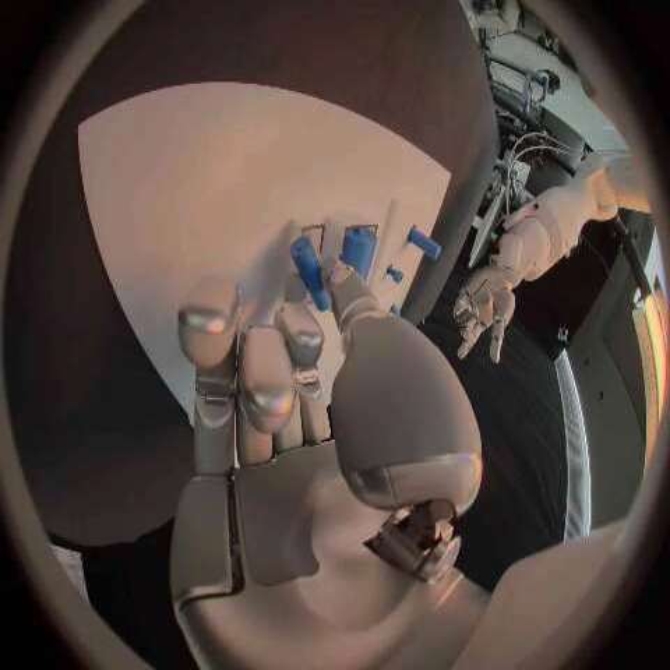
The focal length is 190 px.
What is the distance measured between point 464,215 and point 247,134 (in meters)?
0.543

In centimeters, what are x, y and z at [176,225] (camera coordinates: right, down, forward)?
(-7.9, -4.4, 7.0)

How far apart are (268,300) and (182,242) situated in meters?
0.073

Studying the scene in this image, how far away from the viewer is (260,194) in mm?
94

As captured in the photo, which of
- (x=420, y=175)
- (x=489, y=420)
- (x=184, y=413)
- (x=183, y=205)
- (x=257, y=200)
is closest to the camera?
(x=183, y=205)

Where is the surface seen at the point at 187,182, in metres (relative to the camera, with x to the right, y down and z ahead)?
(-0.070, -0.059, 0.064)

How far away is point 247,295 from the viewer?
124mm

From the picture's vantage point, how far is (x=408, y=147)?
146 millimetres

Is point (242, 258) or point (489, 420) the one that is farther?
point (489, 420)

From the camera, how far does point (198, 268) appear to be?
0.297 ft

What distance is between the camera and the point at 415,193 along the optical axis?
0.194m

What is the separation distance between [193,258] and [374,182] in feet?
0.498

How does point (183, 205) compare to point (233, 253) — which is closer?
point (183, 205)

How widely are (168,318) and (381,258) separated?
21.5 centimetres

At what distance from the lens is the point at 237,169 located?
0.255ft

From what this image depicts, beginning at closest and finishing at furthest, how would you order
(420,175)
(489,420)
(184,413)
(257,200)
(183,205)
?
(183,205) < (257,200) < (184,413) < (420,175) < (489,420)

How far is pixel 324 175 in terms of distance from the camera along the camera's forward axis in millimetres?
113

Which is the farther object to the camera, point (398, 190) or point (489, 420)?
point (489, 420)

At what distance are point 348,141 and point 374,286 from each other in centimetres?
14.9

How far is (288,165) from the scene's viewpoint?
0.094 meters

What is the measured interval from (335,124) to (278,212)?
6.3 centimetres

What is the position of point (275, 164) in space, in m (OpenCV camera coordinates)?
(-0.032, -0.079, 0.089)

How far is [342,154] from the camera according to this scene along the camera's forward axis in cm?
11.2
